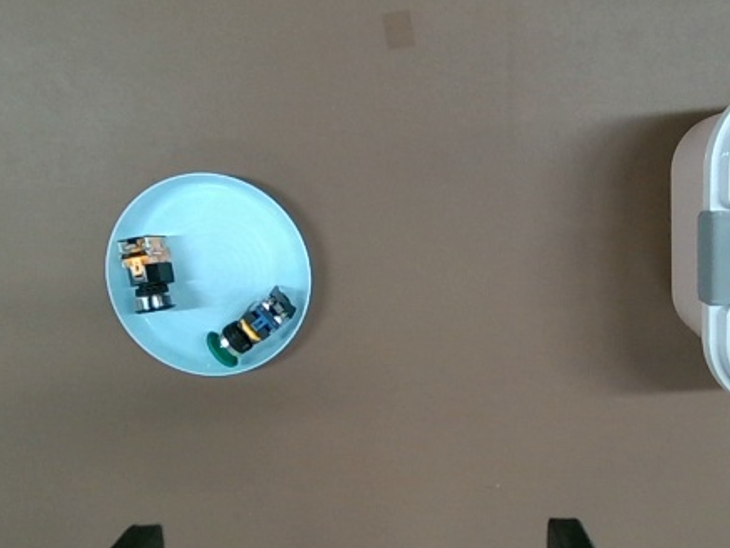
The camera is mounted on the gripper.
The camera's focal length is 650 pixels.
Based on this photo, what's the distance between the spot at (76, 483) and the spot at (92, 326)?
A) 16.6 cm
B) 73.3 cm
C) 34.9 cm
A
distance from camera to the spot at (92, 326)?
A) 182.4 cm
B) 106.8 cm
C) 311.6 cm
D) 62.5 cm
D
Please report the distance between the lens and the spot at (76, 483).
A) 38.4 cm
B) 191.6 cm
C) 112.1 cm
D) 65.6 cm
D
Checking: how far is the spot at (695, 373) from my camera right now?
A) 59.1 cm
B) 35.9 cm
A
For this image, determine the depth of the spot at (695, 117).
A) 109.8 cm
B) 77.8 cm
C) 55.1 cm
C
What's the range from the camera to the spot at (465, 119)?
A) 56.5 cm
B) 35.3 cm
C) 145.0 cm
D) 90.6 cm
A
